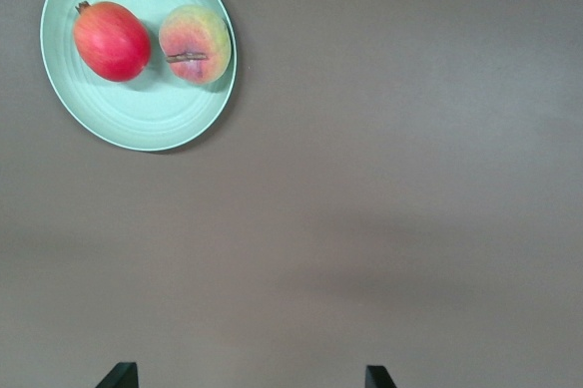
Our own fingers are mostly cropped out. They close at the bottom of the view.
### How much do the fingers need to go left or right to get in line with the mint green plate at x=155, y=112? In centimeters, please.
The side-to-side move that centers the gripper on the mint green plate at x=155, y=112 is 14.6 centimeters left.

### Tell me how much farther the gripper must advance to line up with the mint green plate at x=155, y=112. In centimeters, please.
The forward distance from the fingertips along the approach axis to the mint green plate at x=155, y=112 is 34.9 centimeters.

